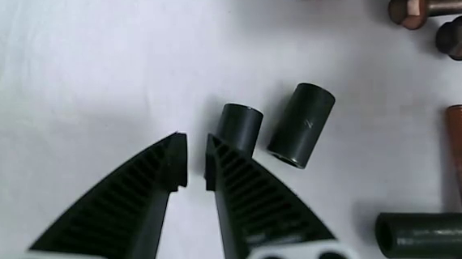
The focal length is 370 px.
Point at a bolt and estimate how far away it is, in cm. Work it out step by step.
Pixel: (451, 33)
Endpoints: (449, 22), (449, 57)
Size in the image = 57 - 22 = 35 px
True size ≈ 1.6 cm
Depth = focal length × true size / size in the image = 370 × 1.6 / 35 = 16.9 cm
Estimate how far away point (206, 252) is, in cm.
15.6
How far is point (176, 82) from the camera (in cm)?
17.1
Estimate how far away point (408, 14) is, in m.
0.163
